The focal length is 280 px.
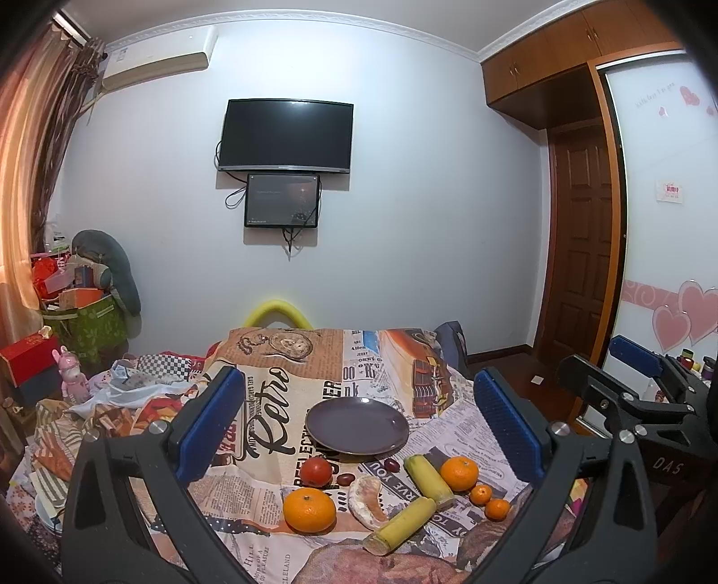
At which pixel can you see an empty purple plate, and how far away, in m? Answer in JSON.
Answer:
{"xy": [357, 425], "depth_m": 0.491}

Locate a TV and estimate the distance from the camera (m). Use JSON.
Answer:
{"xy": [284, 134], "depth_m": 1.283}

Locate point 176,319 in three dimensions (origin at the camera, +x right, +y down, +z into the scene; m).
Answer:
(-1.084, 0.177, 1.363)

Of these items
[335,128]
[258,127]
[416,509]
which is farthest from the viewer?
[335,128]

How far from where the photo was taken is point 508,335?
2087 millimetres

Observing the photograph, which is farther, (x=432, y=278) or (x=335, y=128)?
(x=432, y=278)

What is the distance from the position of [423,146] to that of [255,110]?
3.436ft

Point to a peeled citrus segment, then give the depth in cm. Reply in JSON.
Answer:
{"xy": [365, 501], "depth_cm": 29.2}

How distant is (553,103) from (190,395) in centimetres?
242.5

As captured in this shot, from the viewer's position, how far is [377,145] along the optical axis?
1.50 metres

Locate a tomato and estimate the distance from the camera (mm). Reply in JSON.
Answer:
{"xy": [315, 470], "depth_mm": 331}

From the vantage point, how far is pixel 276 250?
1467 mm

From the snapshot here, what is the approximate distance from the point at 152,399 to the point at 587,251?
8.040 feet

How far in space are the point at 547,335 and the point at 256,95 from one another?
2.75m

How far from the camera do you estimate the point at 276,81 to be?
124.9 cm

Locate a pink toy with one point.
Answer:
[73,382]

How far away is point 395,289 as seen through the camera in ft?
5.58

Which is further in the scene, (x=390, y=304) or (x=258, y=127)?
(x=390, y=304)

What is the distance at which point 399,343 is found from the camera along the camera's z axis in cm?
82.6

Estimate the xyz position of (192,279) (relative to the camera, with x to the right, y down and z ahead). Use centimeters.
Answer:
(-94.5, -5.3, 135.7)

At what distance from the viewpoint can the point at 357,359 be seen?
0.76m

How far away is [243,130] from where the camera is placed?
1.21 meters

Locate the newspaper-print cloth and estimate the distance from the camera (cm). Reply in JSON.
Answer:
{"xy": [287, 369], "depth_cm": 65.6}
